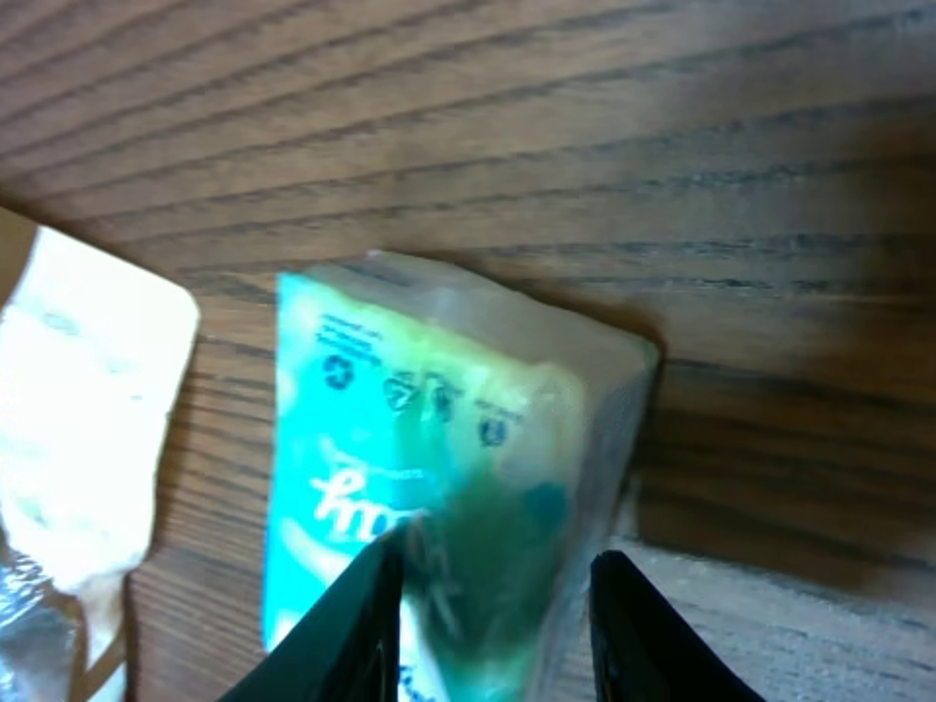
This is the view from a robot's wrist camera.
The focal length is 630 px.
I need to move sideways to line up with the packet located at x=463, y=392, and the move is 0.6 centimetres to the left.
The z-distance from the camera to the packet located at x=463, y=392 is 7.7 centimetres.
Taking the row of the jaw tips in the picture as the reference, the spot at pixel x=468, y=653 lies below it.
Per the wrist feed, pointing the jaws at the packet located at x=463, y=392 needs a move up.
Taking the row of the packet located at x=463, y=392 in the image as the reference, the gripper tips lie below it.
